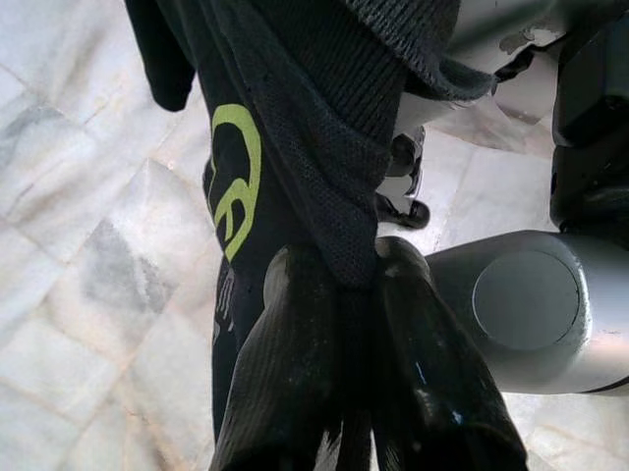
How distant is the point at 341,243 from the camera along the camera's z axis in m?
0.077

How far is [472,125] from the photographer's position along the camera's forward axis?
0.881 m

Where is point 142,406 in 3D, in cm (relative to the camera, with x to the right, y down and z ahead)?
(-36.0, 35.0, 81.6)

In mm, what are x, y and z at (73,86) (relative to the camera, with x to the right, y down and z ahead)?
(-594, -366, 964)

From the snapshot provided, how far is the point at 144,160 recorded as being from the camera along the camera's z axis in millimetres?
918

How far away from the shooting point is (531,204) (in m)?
0.840

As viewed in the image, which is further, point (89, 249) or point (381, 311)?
point (89, 249)

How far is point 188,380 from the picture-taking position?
0.819m

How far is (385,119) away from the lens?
74mm

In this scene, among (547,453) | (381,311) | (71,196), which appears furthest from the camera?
(71,196)

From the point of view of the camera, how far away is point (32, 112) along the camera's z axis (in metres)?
0.958

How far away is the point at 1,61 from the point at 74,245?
20.67 inches

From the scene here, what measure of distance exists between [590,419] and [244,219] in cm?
88.2

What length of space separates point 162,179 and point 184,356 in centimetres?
39.7

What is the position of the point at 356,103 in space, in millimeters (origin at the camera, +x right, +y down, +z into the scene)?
(7, -25, 74)

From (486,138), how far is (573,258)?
754mm

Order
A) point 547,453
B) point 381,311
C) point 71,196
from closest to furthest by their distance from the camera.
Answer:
point 381,311 < point 547,453 < point 71,196

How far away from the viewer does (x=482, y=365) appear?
62 millimetres

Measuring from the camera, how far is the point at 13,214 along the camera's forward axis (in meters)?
0.917

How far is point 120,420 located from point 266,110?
0.919 metres

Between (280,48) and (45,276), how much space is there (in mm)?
1007

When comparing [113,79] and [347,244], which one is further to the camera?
[113,79]

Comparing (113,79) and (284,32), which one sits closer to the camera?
(284,32)
